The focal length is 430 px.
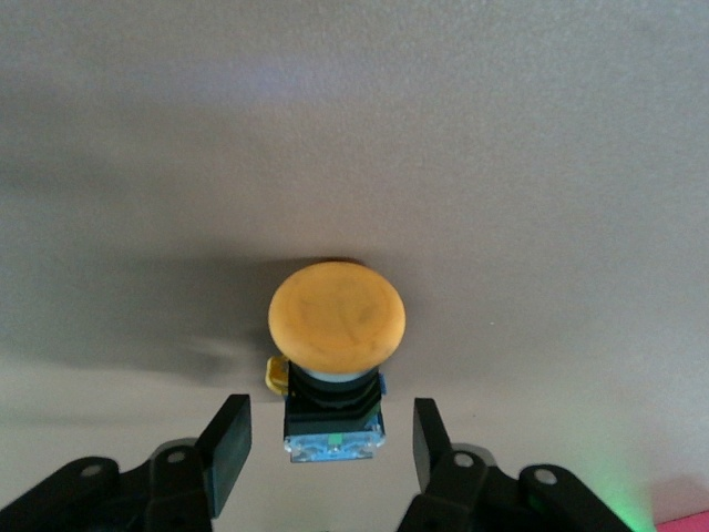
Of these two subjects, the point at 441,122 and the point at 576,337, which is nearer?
the point at 441,122

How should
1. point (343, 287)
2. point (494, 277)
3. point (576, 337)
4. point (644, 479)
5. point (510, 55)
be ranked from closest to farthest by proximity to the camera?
1. point (510, 55)
2. point (343, 287)
3. point (494, 277)
4. point (576, 337)
5. point (644, 479)

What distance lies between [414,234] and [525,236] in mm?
35

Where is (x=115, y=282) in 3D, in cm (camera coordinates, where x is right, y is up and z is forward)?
(-7.3, -0.3, 12.9)

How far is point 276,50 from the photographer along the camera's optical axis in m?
0.09

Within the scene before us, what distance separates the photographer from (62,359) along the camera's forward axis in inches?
5.91

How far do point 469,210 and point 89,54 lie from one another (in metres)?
0.10

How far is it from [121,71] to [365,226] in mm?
69

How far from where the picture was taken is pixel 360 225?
0.12m

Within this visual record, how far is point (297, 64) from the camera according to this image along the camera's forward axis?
0.305 ft

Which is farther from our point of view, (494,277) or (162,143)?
(494,277)

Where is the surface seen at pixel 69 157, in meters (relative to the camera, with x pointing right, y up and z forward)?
(-0.069, 0.027, 0.102)

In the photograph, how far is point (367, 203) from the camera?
11.9cm

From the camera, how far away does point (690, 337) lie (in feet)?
0.59

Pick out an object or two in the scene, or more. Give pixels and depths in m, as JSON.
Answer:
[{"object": "button", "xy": [337, 314], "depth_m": 0.116}]

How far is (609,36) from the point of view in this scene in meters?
0.10

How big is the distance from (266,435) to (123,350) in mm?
79

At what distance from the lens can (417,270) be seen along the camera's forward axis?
0.14 meters
